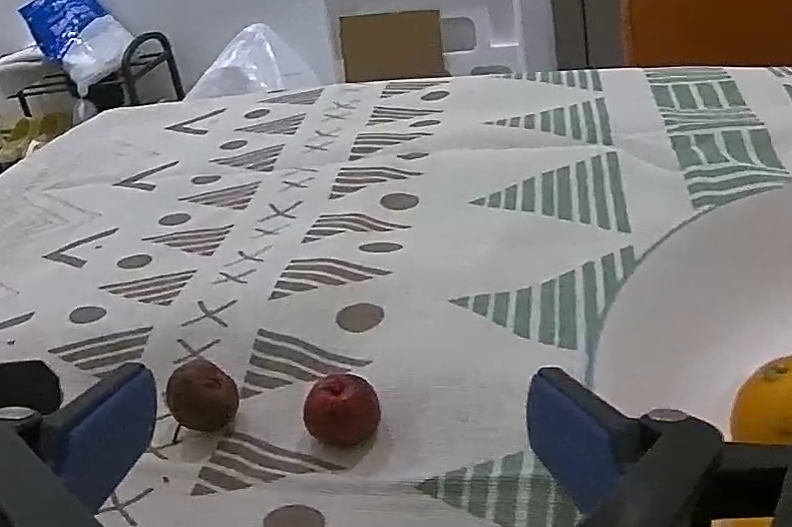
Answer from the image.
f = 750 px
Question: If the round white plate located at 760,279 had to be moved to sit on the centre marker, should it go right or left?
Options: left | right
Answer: left

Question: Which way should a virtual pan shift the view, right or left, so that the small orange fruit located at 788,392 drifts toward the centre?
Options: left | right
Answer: right

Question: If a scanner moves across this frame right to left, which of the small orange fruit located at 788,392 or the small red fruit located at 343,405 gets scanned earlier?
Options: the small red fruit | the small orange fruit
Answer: the small orange fruit

